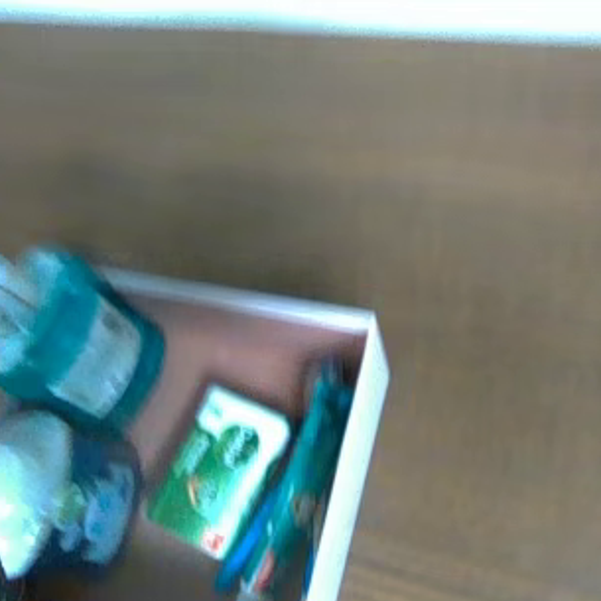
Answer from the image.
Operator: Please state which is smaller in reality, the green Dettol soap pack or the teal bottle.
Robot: The green Dettol soap pack.
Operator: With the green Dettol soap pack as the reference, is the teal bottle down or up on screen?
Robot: Up.
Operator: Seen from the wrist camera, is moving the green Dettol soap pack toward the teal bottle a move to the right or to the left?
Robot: Left.
